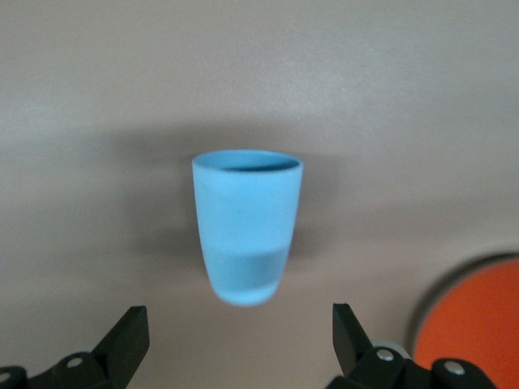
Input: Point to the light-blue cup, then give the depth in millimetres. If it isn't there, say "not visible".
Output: [245, 228], 212 mm
